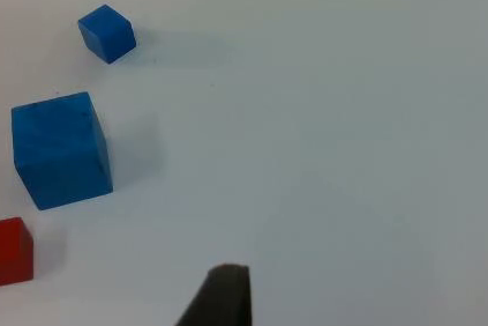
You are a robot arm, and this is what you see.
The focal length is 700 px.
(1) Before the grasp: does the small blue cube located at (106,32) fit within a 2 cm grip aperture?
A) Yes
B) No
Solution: B
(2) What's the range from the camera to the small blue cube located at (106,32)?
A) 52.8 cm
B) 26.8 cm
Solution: A
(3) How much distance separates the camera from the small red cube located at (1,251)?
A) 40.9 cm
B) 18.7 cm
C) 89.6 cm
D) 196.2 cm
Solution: A
